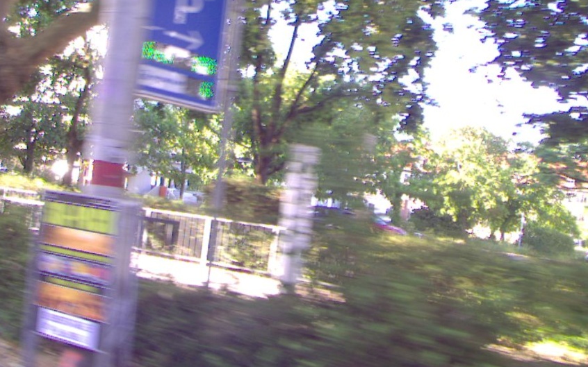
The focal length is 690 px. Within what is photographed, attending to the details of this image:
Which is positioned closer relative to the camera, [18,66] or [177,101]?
[177,101]

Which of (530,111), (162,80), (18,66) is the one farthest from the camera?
(530,111)

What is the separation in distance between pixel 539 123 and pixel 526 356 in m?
11.4

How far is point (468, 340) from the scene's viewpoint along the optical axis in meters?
3.78

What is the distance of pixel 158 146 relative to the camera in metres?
45.8

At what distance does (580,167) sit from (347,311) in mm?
21150

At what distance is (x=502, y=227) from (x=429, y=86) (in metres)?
54.3

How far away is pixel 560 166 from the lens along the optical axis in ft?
78.5

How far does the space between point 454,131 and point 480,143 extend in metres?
2.95

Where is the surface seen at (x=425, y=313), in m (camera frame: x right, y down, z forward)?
(0.75, 0.71, 3.90)

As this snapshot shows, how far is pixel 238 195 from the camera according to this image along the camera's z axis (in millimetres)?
13695

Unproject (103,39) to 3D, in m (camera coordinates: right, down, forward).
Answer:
(-1.18, -0.86, 4.25)

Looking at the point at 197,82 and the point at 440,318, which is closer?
the point at 440,318

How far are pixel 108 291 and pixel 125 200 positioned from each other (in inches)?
26.4

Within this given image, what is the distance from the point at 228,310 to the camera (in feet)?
16.8

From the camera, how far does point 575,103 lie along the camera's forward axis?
47.7 ft

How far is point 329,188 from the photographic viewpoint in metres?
3.70

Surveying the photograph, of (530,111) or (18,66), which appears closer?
(18,66)

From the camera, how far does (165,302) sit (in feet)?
16.8

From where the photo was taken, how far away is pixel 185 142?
50516 millimetres

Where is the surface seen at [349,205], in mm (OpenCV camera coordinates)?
(310, 122, 3838)

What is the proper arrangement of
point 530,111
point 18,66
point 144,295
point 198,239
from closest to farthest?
1. point 144,295
2. point 18,66
3. point 198,239
4. point 530,111

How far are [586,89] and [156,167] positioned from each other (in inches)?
1729
